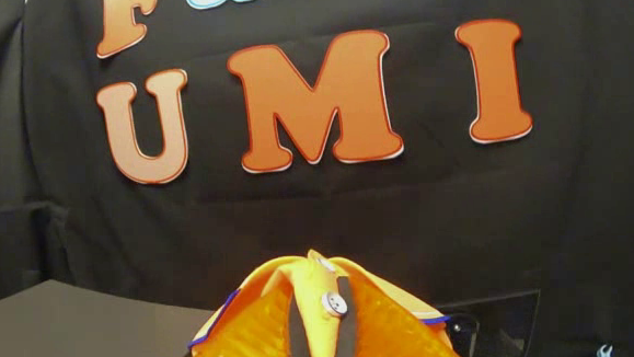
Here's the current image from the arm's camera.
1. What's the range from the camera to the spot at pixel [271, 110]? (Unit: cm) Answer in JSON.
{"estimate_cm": 78.5}
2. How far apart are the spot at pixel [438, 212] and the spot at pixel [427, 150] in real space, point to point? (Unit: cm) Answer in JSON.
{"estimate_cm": 17.1}
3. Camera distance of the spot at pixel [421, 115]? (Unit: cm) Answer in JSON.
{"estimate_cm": 74.1}
